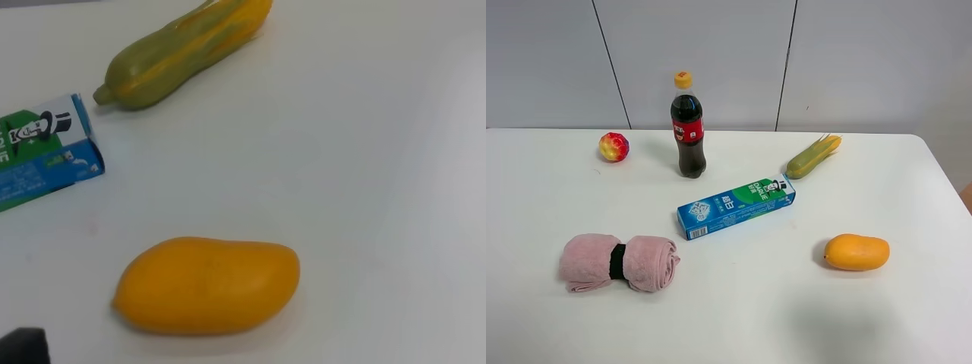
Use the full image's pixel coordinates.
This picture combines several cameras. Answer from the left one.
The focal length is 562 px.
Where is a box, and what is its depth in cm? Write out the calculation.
Location: (36, 154)
Edges: (14, 112), (43, 195)
Apparent size = sqrt((43 - 14)^2 + (195 - 112)^2) = 88 px
Actual size: about 7.1 cm
Depth = focal length * actual size / apparent size = 562 * 7.1 / 88 = 45.3 cm
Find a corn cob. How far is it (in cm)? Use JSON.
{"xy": [181, 51], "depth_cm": 50.5}
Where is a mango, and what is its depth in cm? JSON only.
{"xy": [206, 285], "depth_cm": 34.9}
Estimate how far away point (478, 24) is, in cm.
56.6
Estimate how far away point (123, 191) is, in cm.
46.8
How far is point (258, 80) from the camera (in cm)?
53.9
